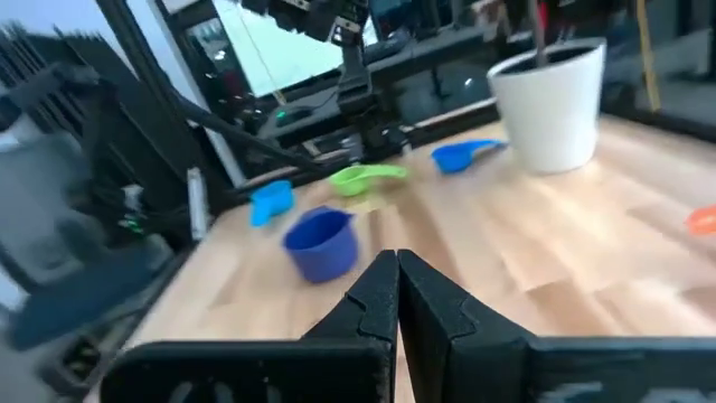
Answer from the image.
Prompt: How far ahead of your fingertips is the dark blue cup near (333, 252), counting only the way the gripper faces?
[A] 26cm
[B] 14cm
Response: A

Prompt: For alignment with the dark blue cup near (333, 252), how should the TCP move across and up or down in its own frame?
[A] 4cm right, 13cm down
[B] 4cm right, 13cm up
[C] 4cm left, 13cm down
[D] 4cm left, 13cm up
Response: C

